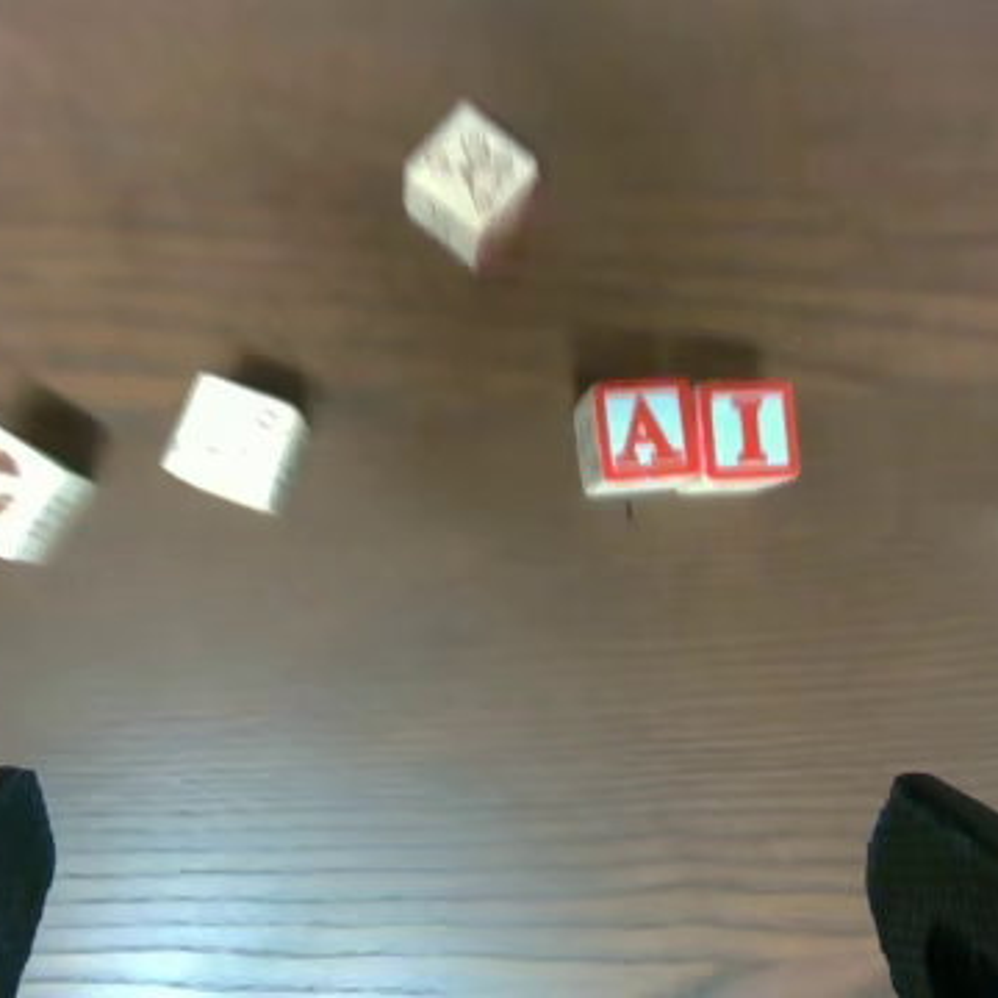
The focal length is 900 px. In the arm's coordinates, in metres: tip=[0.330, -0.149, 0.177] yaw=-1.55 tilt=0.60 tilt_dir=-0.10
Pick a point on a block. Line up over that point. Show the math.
Block: pixel (638, 439)
Where the gripper would land: (396, 693)
Gap right in the picture ≈ 0.069 m
Gap up in the picture ≈ 0.076 m
Picture right, in the arm's axes = (cos(yaw), sin(yaw)) = (cos(-1.55), sin(-1.55)) = (0.021, -1.000)
Picture up, in the arm's axes = (-sin(yaw), cos(yaw)) = (1.000, 0.021)
Move = gap right × picture right + gap up × picture up = 0.069 × (0.021, -1.000) + 0.076 × (1.000, 0.021) = (0.077, -0.067) m
Goal = tip + move = (0.330, -0.149) + (0.077, -0.067) = (0.407, -0.216) m
Distance to move = √(0.077² + (-0.067)²) = 0.102 m
Lined up to begin with (within 0.02 m)? 0.102 ≥ 0.02, so no
